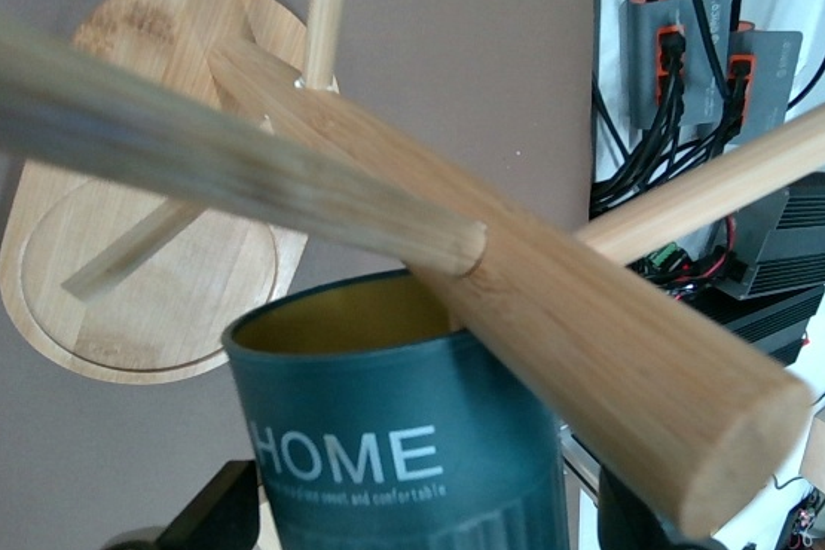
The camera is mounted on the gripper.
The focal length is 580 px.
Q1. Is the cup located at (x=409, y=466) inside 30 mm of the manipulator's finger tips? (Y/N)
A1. N

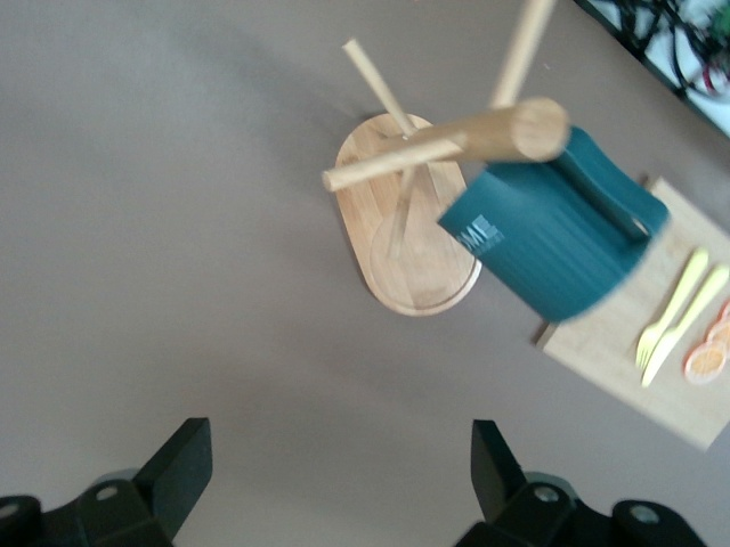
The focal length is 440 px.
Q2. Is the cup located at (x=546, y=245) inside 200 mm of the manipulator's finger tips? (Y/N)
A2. Y

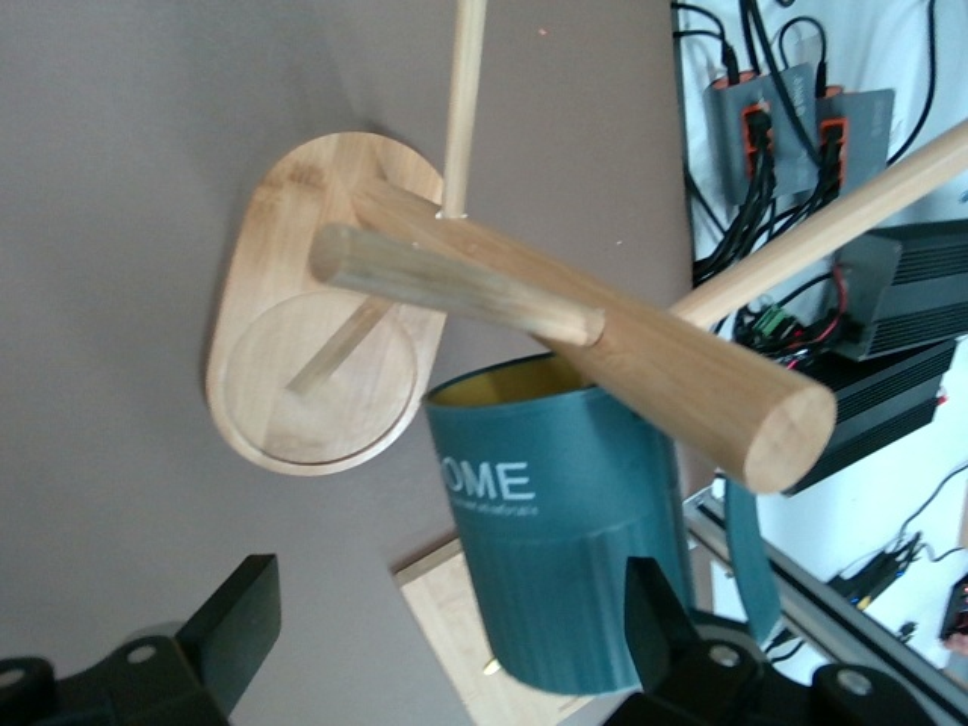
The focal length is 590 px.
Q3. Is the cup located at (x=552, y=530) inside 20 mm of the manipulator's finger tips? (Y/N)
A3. N

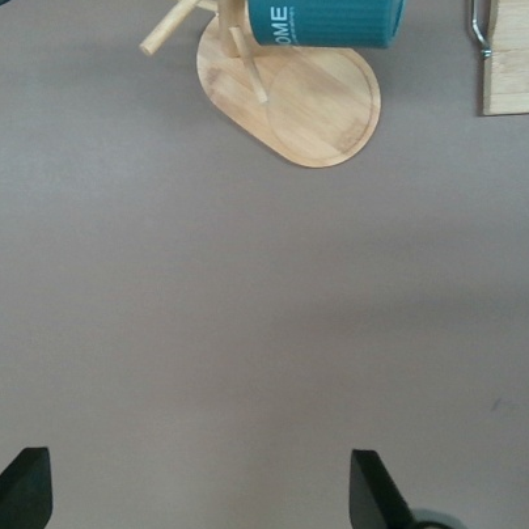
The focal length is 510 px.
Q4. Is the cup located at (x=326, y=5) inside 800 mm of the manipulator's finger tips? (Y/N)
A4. Y

